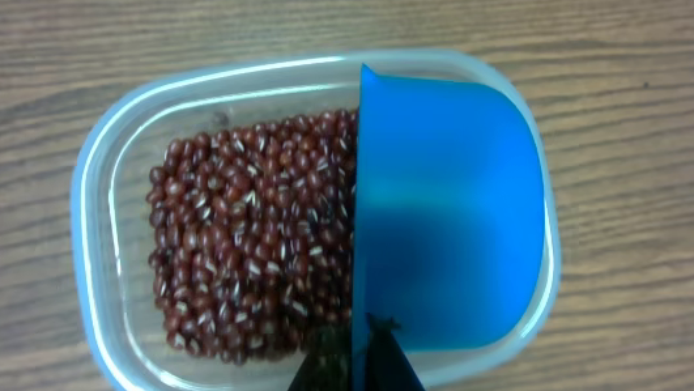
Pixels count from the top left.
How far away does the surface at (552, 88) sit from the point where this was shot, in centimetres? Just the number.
22.9

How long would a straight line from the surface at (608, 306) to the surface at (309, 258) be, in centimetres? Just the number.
17.2

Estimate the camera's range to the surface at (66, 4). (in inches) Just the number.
8.2

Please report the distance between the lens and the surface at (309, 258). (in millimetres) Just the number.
163

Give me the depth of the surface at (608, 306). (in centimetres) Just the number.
22.4

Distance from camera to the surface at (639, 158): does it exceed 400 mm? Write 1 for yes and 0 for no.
0

